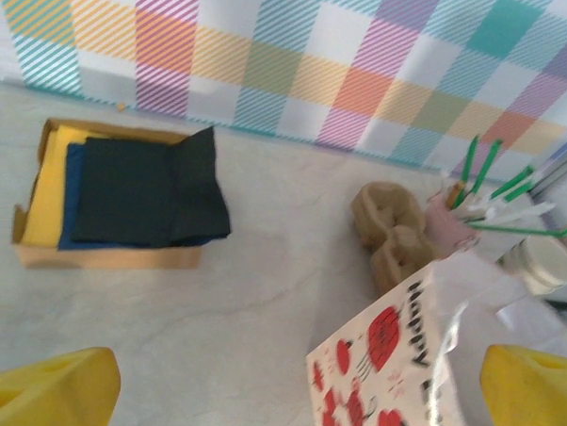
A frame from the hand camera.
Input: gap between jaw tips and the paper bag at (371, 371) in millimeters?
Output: 265 millimeters from the fingertips.
